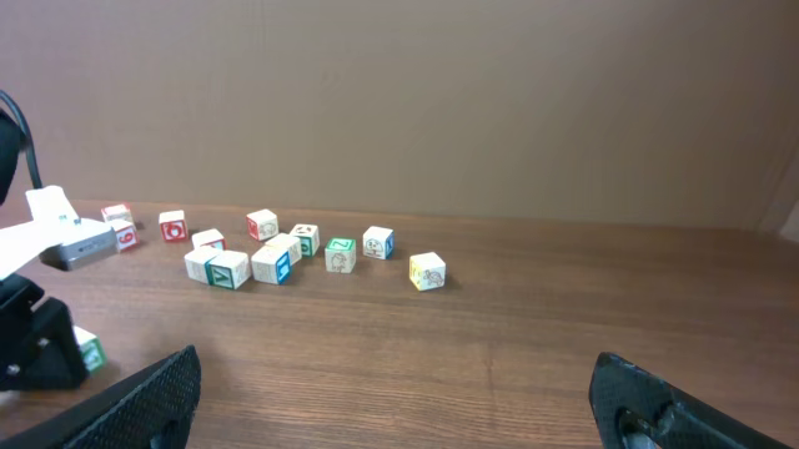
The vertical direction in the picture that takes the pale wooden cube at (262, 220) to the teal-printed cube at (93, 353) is down.
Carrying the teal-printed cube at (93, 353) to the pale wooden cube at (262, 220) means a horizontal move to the right in the frame.
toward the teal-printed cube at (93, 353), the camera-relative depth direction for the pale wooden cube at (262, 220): closer
